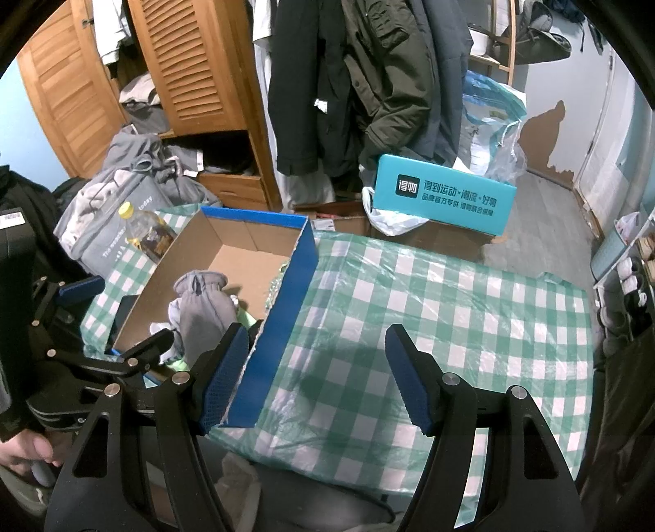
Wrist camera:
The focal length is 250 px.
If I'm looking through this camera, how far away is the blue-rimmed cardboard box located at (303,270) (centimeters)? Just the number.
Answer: 38.6
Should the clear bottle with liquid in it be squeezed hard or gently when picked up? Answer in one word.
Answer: Gently
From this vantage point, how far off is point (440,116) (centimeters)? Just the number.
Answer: 44.8
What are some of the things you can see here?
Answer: I can see an open cardboard box, a bottle, hanging jackets, a checked cloth, shoes and a wooden wardrobe.
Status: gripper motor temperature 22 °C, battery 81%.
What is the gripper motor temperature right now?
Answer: 22 °C
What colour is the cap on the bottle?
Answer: The bottle's cap is yellow.
